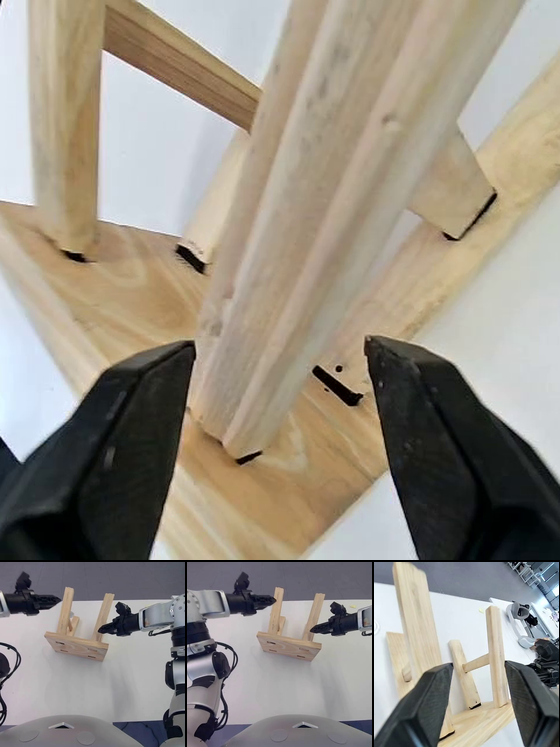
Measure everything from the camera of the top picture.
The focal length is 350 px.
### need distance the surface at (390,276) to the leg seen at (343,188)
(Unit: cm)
10 cm

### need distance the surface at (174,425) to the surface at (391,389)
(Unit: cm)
5 cm

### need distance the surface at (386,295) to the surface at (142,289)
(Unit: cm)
12 cm

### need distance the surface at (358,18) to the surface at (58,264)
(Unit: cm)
15 cm

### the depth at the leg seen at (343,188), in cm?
8 cm

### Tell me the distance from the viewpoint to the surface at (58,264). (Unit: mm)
161 mm

